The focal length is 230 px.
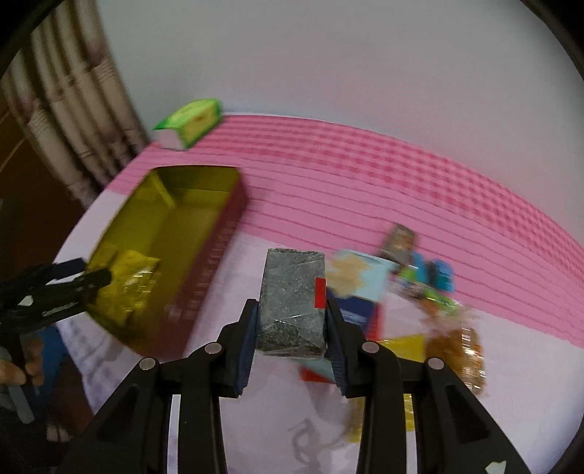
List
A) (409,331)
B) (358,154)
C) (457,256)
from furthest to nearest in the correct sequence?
(358,154) > (457,256) > (409,331)

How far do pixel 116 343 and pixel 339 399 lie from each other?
0.855 feet

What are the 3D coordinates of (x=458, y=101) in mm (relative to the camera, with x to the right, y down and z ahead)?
(272, -238, 229)

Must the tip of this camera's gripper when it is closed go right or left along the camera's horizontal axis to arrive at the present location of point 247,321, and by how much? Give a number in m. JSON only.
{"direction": "left", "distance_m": 0.021}

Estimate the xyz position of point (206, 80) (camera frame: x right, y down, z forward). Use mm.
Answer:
(-210, -412, 413)

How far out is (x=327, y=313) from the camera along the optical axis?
109 mm

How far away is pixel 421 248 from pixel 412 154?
0.632ft

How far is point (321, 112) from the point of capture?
38.5 centimetres

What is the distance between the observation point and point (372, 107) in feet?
1.077

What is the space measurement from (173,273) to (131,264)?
0.078 metres

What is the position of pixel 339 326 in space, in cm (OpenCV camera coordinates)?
(2.2, 3.5, 9.3)

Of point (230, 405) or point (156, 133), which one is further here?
point (156, 133)

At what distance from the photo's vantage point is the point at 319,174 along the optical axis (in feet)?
1.011

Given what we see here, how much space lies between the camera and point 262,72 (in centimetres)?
35.4

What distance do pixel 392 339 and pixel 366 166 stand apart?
24.7 cm

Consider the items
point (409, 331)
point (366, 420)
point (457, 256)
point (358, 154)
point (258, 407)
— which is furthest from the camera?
point (358, 154)

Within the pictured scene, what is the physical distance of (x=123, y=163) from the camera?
0.678 meters

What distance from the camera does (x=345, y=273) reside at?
197mm

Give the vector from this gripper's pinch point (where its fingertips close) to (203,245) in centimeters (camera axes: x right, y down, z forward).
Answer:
(-8.3, -3.8, 7.2)

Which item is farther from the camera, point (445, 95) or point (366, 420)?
point (445, 95)

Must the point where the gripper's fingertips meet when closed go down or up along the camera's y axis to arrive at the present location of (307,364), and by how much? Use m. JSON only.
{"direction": "down", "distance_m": 0.052}

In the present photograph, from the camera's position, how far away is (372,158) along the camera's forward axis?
0.322 meters

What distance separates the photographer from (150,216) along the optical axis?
0.297 m

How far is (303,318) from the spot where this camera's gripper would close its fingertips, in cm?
2.2

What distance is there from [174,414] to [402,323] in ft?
0.809

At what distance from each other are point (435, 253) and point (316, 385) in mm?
195

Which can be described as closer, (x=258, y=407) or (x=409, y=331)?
(x=258, y=407)
